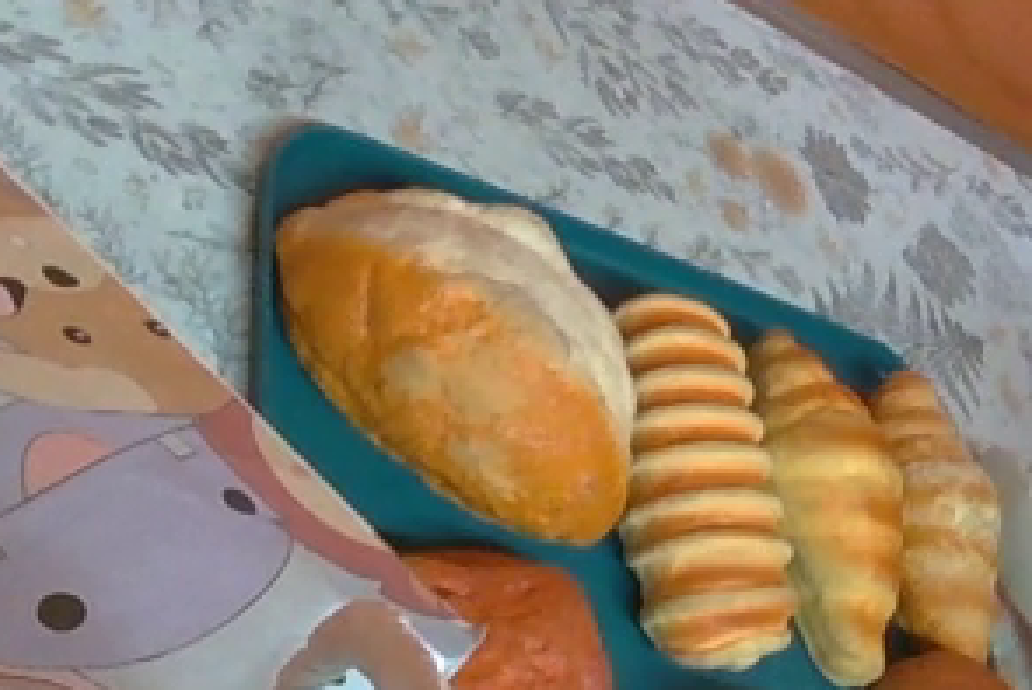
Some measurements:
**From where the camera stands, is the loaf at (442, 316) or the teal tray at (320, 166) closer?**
The loaf.

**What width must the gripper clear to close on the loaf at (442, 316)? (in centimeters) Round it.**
9 cm.

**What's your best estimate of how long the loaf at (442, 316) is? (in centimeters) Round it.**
14 cm.

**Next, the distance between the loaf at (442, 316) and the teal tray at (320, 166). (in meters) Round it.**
0.10 m.

